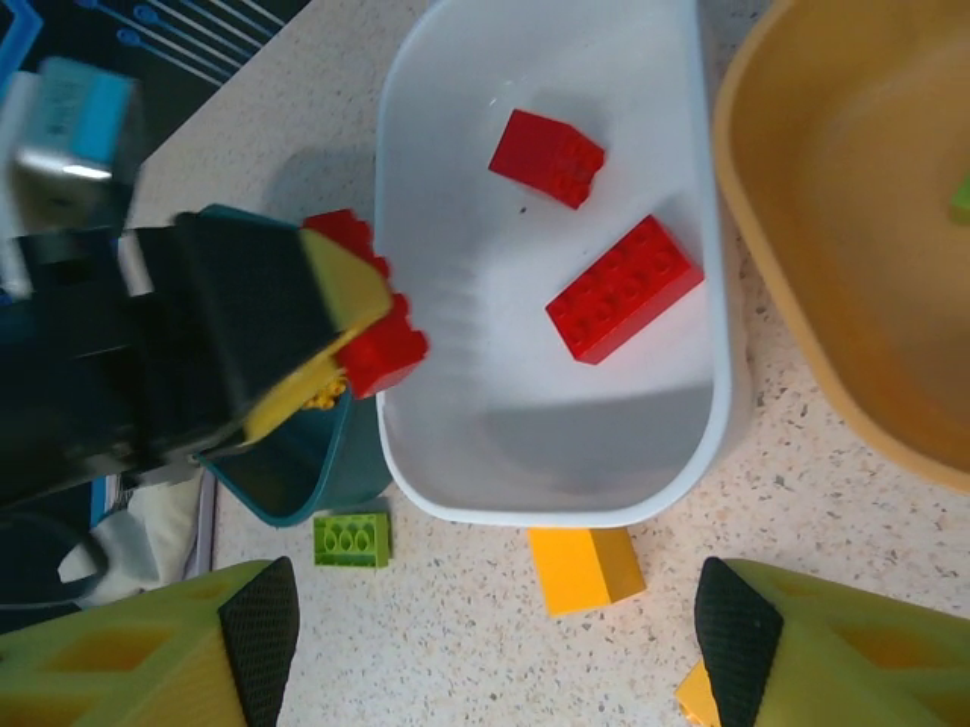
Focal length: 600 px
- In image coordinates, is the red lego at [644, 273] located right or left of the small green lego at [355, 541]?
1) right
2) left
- 1)
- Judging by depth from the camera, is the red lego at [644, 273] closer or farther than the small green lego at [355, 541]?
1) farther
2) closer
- 2)
